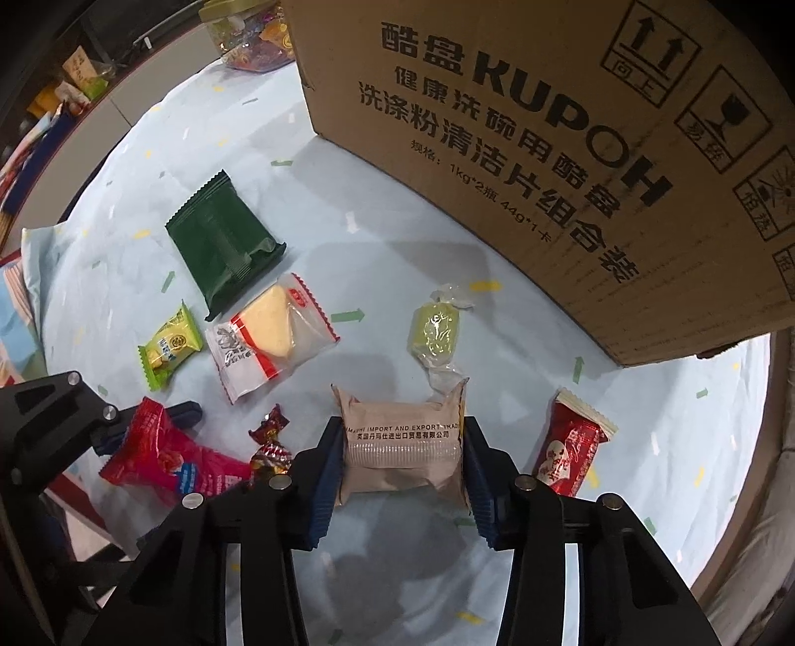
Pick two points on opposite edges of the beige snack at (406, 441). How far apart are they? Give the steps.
Real size: about 4.0 cm
Edges: (345, 441), (461, 442)
Size in pixels = sqrt((461 - 345)^2 + (442 - 441)^2) = 116 px
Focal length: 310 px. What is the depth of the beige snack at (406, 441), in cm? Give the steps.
Depth = focal length * real size / size in pixels = 310 * 4.0 / 116 = 10.7 cm
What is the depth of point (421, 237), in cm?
14.6
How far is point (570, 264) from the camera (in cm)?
10.7
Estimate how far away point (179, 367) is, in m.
0.13
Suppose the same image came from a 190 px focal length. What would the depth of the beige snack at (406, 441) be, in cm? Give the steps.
Depth = focal length * real size / size in pixels = 190 * 4.0 / 116 = 6.6 cm
